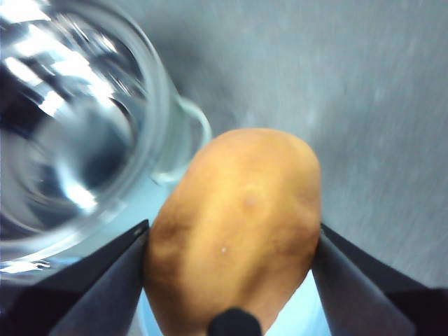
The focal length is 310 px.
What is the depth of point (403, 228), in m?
0.34
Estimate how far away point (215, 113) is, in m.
0.38
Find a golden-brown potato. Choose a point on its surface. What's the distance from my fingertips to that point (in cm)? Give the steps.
Where the fingertips would meet: pixel (229, 227), depth: about 13.4 cm
Golden-brown potato: pixel (234, 224), depth: about 9.2 cm
Ahead = object depth - fingertip depth = 9.2 - 13.4 = -4.2 cm
Right of the fingertips: about 0.2 cm
Down from the fingertips: about -0.9 cm
Straight-line distance = sqrt(ahead^2 + right^2 + down^2) = sqrt((-4.2)^2 + 0.2^2 + (-0.9)^2) = 4.3 cm
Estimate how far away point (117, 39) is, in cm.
25.6
